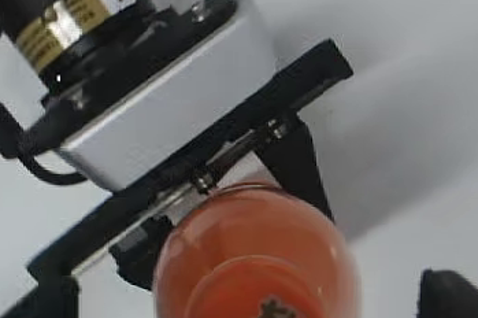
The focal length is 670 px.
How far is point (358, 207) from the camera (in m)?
0.38
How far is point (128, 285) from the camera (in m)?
0.38
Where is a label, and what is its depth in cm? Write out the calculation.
Pixel: (97, 0)
Edges: (61, 0), (85, 33)
Apparent size = sqrt((85 - 61)^2 + (33 - 0)^2) = 41 px
True size: about 1.5 cm
Depth = focal length * true size / apparent size = 670 * 1.5 / 41 = 24.5 cm
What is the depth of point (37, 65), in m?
0.27
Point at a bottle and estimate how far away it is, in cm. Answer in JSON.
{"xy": [255, 274], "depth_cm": 14.1}
